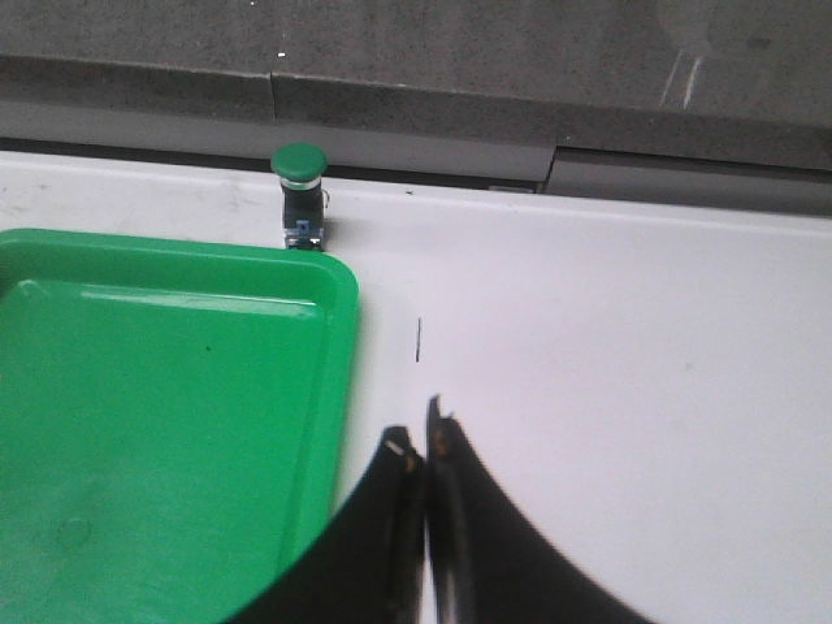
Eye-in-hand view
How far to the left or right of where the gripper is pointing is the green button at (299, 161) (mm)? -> From here, 83 millimetres left.
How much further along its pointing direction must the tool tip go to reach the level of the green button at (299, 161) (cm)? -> Roughly 34.9 centimetres ahead of the tips.
